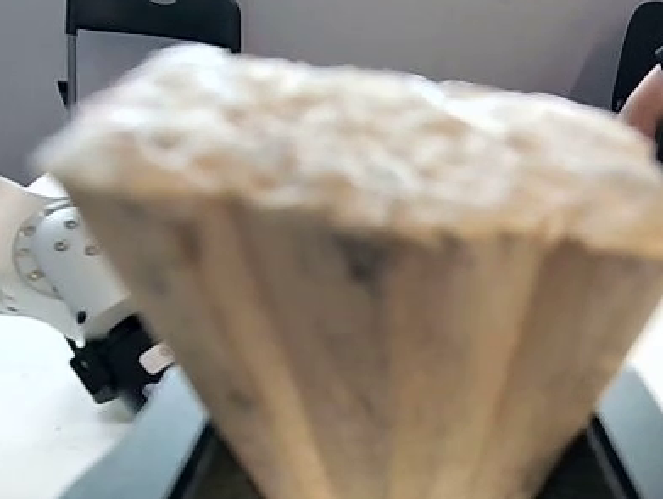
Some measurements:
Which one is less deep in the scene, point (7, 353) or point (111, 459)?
point (111, 459)
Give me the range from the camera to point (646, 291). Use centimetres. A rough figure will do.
5
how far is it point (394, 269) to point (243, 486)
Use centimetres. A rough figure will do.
4
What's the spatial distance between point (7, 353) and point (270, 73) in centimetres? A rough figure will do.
32
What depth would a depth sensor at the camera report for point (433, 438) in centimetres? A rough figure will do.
6
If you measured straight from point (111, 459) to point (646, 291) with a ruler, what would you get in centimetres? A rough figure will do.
6
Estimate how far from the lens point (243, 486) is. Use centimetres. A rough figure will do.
7
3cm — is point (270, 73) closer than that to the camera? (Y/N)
N.
